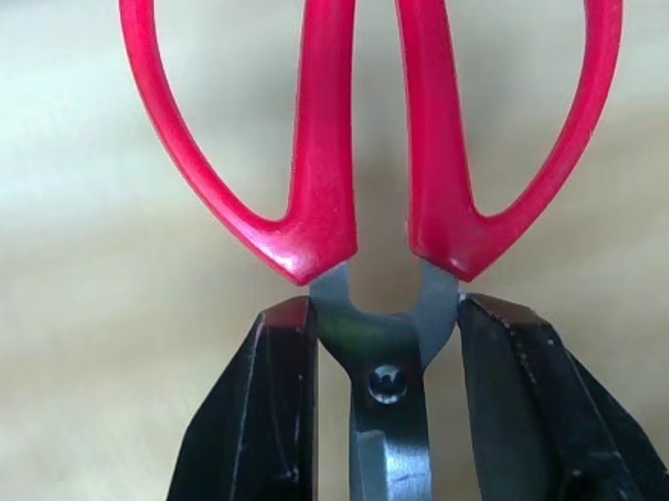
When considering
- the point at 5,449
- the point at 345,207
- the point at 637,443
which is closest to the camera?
the point at 637,443

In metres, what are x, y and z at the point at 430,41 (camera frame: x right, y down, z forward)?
(0.016, -0.035, 0.101)

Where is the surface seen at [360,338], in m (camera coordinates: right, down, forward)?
(0.004, 0.015, 0.101)

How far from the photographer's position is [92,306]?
176 mm

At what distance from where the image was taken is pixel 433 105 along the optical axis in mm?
99

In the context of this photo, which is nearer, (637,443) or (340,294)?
(637,443)

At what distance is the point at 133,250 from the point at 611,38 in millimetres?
138

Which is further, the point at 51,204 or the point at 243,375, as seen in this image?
the point at 51,204

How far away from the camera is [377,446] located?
0.331 ft

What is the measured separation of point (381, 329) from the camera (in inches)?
3.99

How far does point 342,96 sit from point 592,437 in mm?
63

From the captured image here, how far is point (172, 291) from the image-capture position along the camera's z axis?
0.177 m

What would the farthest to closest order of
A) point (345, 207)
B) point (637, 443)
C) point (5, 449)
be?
point (5, 449)
point (345, 207)
point (637, 443)

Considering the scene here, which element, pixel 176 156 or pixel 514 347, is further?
pixel 176 156

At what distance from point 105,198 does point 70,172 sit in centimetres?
1.4

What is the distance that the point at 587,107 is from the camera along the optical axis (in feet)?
0.350

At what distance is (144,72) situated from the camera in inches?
4.02

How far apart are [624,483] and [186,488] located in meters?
0.048

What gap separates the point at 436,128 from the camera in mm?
99

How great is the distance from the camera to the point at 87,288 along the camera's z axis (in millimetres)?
178

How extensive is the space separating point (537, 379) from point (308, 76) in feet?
0.193

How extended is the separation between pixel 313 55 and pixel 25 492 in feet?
0.454

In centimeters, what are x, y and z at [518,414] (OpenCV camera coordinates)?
(2.3, 2.1, 7.5)
